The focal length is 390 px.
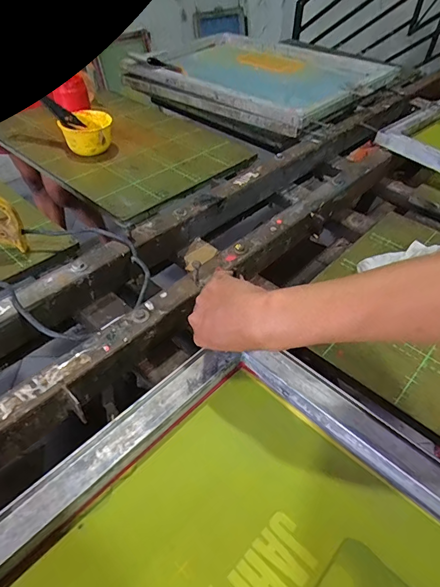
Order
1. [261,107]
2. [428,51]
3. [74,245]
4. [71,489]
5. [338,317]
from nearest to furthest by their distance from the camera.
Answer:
[338,317], [71,489], [74,245], [261,107], [428,51]

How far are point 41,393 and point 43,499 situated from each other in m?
0.11

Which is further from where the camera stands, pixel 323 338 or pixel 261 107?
pixel 261 107

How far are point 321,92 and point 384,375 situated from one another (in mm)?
777

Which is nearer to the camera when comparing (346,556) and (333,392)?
(346,556)

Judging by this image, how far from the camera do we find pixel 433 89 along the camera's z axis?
114.1 cm

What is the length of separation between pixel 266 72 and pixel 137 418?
1.09 metres

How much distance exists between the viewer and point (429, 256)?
0.31 meters

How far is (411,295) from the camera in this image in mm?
305

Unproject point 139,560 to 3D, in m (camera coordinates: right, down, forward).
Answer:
(-0.071, 0.237, 0.350)

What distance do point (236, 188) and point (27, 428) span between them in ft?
1.69

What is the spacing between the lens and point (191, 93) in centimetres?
102.9

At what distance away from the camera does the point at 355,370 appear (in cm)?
50.0

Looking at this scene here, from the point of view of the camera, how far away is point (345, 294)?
331 millimetres

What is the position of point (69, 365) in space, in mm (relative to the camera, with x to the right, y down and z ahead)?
(-171, 82, 446)

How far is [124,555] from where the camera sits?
1.151ft

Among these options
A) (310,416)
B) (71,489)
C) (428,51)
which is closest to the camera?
(71,489)

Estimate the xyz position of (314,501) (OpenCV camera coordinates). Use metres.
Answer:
(0.094, 0.207, 0.393)

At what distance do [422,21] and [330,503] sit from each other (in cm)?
226.3

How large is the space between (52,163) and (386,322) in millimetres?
784

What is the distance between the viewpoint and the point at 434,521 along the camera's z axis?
1.256 feet

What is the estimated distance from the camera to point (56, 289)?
1.749ft

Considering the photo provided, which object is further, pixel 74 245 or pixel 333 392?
pixel 74 245
